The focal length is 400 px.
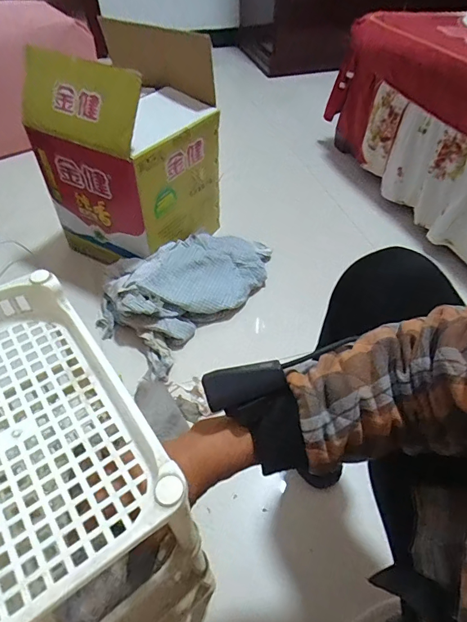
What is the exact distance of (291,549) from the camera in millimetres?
648

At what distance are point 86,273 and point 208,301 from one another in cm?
40.5

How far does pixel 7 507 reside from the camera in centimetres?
28.5

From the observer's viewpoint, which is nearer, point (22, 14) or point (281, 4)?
point (22, 14)

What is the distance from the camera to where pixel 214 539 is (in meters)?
0.624

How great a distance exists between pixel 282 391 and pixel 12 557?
222 mm

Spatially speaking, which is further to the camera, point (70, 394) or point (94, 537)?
point (70, 394)

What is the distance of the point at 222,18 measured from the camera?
2.249m

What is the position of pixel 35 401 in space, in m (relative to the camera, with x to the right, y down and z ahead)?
(-0.168, 0.077, 0.341)

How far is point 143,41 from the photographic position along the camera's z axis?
3.087 ft

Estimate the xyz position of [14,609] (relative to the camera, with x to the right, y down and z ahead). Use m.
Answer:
(-0.135, 0.184, 0.248)

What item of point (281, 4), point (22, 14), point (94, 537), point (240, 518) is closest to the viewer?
point (94, 537)

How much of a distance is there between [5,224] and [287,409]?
58.37 inches

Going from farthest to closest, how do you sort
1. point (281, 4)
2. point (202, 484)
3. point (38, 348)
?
point (281, 4) → point (38, 348) → point (202, 484)

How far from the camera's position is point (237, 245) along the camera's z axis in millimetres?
1053

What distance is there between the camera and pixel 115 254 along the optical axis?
102.6cm

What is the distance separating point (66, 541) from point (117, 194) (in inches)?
29.22

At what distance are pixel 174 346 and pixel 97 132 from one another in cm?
46.9

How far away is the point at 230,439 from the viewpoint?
0.339 metres

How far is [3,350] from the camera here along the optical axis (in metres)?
0.375

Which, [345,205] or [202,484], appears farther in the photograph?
[345,205]

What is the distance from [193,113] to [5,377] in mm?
762

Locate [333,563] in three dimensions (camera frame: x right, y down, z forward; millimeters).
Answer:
(161, 407, 647)
